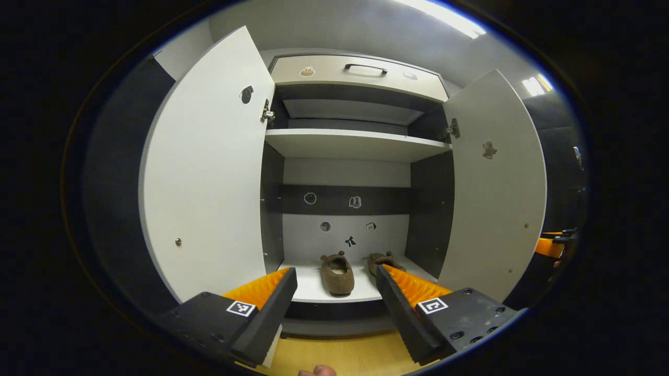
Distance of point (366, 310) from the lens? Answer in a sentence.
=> It's 45.2 cm away.
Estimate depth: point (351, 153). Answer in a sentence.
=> That's 49.4 cm.
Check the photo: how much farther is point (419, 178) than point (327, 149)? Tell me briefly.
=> Approximately 7.6 cm.
